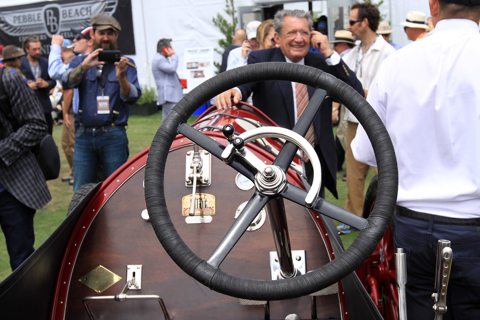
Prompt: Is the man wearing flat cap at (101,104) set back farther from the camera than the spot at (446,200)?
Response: yes

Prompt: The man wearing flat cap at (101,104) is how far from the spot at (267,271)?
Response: about 2.48m

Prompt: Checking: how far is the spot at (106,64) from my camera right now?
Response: about 4.99m

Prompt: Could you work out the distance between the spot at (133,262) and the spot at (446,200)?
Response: about 1.44m

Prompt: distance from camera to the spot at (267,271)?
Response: about 2.91m

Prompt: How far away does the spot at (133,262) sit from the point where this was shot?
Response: about 2.97m

